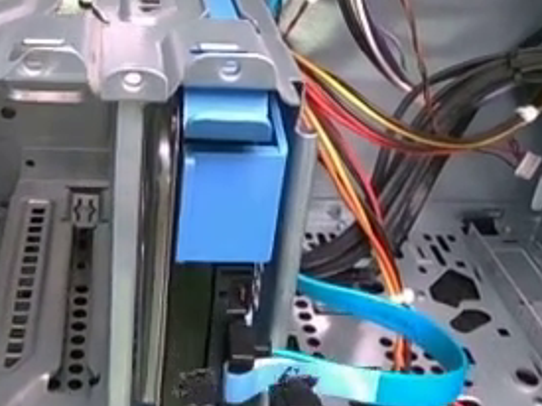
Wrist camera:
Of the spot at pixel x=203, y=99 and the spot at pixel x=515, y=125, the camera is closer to the spot at pixel x=203, y=99.
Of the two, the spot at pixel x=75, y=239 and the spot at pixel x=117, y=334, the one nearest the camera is the spot at pixel x=117, y=334.
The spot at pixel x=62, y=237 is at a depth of 29.7 cm.
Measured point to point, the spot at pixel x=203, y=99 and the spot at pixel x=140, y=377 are 8.0 cm apart.
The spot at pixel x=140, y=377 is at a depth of 19.5 cm.
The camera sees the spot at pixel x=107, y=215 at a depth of 31.5 cm.
